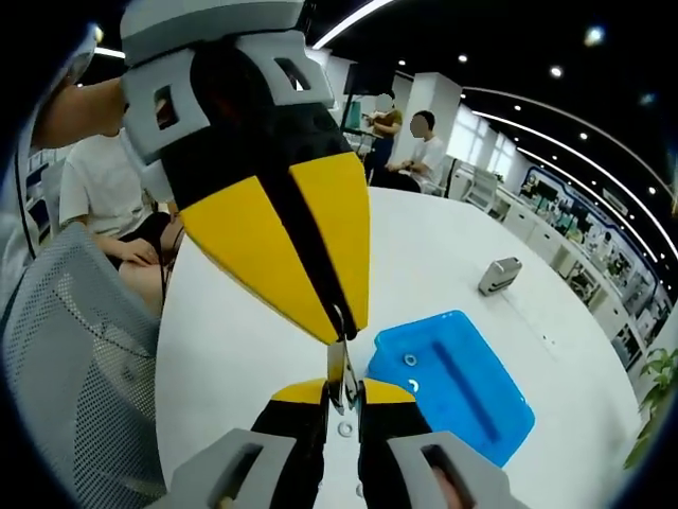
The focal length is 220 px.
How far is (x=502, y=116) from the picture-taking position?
9.389ft

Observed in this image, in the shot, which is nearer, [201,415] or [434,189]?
[201,415]

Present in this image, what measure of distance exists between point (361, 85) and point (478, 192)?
180.2 centimetres

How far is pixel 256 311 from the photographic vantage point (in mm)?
241

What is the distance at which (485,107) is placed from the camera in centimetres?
296.7

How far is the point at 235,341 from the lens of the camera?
0.669 ft

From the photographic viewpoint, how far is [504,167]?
4.182 meters

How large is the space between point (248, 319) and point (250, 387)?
0.081 m

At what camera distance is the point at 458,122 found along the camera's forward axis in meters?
3.444

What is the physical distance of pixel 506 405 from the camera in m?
0.152

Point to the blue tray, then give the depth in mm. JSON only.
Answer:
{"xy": [482, 409], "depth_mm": 174}

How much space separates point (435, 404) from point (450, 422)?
27 mm

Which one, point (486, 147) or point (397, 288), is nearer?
point (397, 288)

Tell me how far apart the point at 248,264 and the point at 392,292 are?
288 millimetres

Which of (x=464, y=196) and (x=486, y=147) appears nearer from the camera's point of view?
(x=464, y=196)

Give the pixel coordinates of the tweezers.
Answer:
(341, 366)

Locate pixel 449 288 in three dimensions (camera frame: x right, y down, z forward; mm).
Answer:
(184, 33, 351)

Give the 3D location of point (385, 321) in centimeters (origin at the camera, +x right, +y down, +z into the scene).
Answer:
(5.4, 6.5, 26.9)

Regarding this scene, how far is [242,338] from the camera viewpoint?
20.9cm
